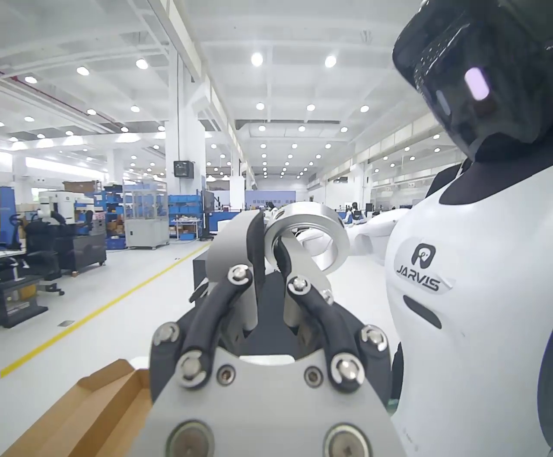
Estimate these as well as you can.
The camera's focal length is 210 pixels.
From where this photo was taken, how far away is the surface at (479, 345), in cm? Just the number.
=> 18.3
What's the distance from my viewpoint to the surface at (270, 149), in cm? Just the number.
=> 830.0
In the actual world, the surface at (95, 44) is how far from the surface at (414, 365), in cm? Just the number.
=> 712.3
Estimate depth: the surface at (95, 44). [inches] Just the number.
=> 162.7
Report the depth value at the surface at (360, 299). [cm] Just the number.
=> 281.1
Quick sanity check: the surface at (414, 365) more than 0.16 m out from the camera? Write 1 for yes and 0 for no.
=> 1
